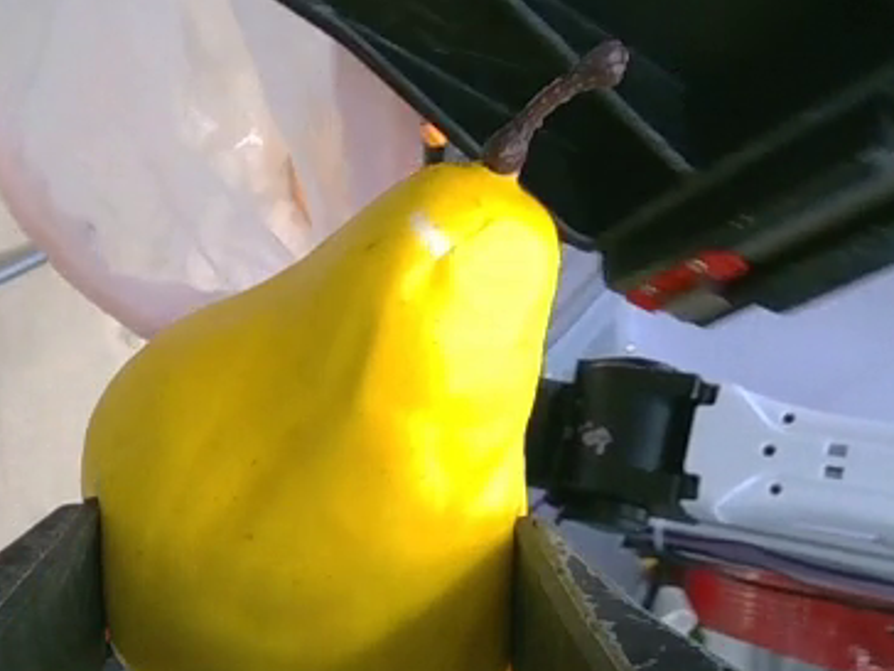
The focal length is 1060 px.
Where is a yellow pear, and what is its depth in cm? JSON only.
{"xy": [303, 441], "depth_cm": 12.2}
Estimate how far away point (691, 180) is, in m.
0.155
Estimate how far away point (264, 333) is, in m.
0.127
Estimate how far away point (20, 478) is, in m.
0.366
